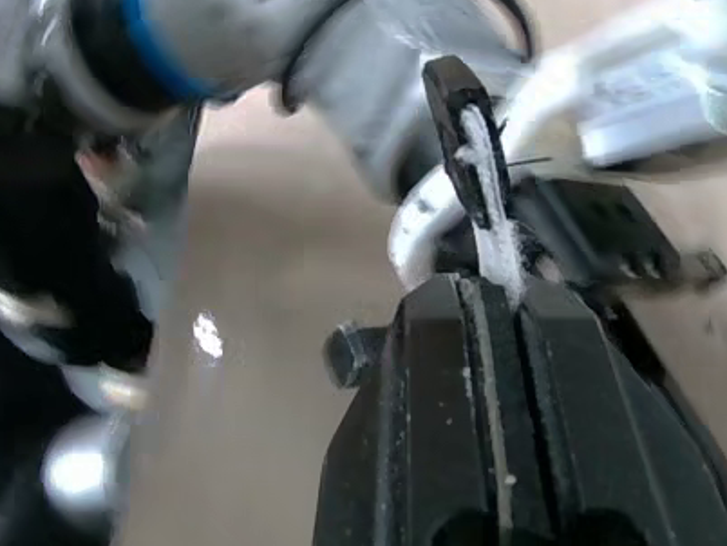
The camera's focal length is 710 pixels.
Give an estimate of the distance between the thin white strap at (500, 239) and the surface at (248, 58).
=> Around 150 mm.
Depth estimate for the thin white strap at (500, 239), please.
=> Around 97 mm.
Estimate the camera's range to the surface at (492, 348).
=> Around 72 mm.
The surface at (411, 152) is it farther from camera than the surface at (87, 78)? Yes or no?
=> No.
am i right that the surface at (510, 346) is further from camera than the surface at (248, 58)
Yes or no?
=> No.
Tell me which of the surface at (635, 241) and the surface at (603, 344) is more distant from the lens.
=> The surface at (635, 241).
